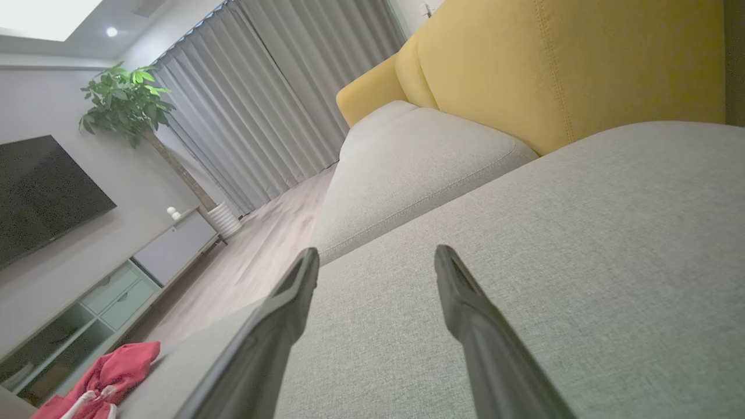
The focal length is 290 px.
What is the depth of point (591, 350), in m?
0.171
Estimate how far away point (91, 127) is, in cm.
256.9
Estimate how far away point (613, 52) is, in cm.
43.4
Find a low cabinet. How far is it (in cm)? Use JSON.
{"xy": [116, 280], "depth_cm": 193.1}
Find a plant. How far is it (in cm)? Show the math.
Position in the image: (125, 99)
Opposite edges: (88, 131), (152, 85)
Size in the image = sqrt((152 - 88)^2 + (131 - 85)^2) = 79 px
Actual size ≈ 73.6 cm
Depth = focal length * actual size / size in the image = 290 * 73.6 / 79 = 270.2 cm
